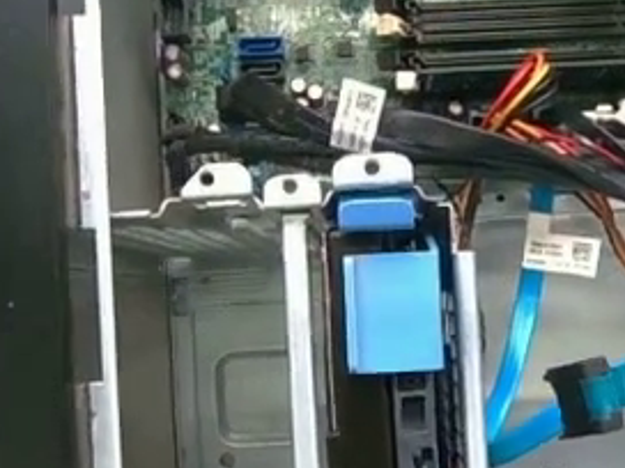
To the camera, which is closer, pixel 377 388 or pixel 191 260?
pixel 377 388

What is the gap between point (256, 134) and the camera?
11.59 inches

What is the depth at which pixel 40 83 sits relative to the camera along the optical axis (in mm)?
191

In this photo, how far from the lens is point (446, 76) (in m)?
0.327

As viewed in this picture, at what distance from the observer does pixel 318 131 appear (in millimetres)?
279

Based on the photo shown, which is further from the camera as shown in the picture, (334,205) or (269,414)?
(269,414)

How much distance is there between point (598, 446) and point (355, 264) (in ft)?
0.636

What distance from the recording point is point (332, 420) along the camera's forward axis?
205 millimetres

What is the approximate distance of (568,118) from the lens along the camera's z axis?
296 mm

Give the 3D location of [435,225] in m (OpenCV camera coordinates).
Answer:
(0.029, -0.002, 0.211)

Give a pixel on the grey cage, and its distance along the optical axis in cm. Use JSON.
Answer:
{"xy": [219, 400], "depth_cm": 35.5}

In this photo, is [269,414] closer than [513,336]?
No

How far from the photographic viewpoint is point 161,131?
1.140ft

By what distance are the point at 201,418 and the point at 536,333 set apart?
0.440 feet

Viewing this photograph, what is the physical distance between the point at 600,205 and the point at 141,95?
0.529ft

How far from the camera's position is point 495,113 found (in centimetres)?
27.7

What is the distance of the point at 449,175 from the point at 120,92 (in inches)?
4.17

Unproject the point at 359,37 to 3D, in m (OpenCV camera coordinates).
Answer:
(0.018, -0.074, 0.346)

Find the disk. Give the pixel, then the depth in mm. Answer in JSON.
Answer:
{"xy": [387, 313], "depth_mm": 199}
